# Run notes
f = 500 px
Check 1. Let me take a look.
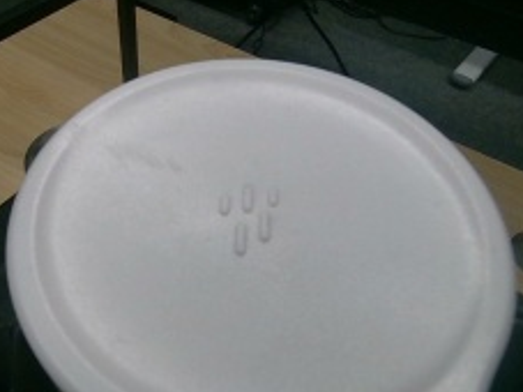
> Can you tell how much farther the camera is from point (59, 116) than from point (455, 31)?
17.1 cm
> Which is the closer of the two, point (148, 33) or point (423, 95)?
point (148, 33)
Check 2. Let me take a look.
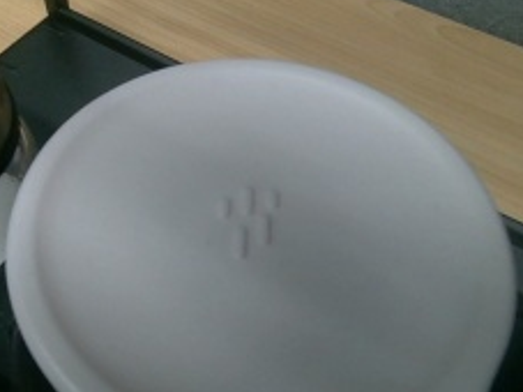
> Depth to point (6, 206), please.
12.5 cm
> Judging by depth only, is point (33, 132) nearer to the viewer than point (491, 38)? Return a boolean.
true
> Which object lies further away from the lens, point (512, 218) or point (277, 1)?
point (277, 1)
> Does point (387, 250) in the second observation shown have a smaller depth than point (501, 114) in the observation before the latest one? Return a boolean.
true
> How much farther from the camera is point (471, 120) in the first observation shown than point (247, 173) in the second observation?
151.3 cm
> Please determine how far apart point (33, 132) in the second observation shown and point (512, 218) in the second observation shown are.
24.1 cm
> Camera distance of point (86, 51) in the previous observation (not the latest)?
49.6 cm
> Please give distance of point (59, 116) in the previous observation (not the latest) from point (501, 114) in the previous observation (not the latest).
148.6 cm
